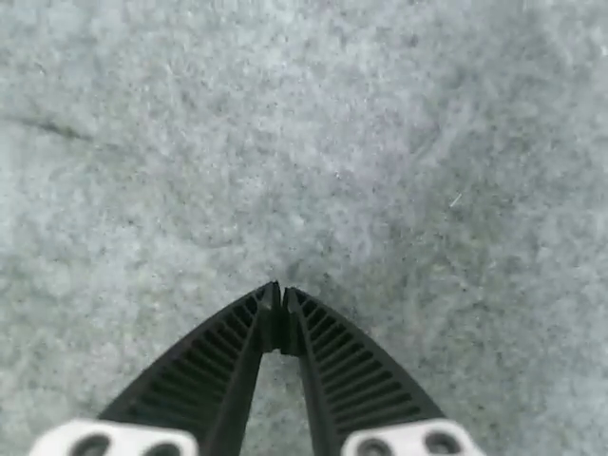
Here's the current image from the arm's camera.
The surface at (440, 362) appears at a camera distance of 13.1 centimeters.
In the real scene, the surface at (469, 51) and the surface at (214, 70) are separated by 8.1 centimeters, point to point.
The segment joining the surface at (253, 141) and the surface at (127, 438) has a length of 8.9 centimeters.
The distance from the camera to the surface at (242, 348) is 10.2 centimeters.
